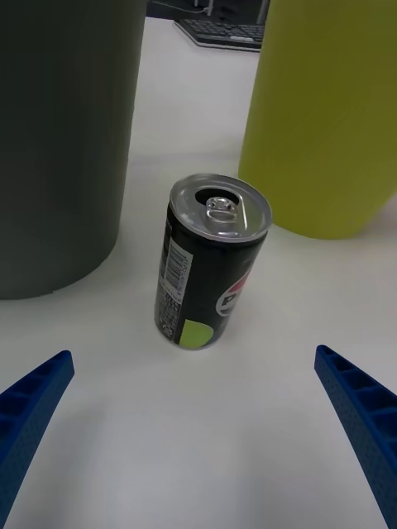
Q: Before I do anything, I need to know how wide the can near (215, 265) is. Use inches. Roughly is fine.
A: ~2 inches
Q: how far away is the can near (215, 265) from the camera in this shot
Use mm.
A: ~156 millimeters
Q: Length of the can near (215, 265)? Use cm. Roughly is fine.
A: ~11 centimeters
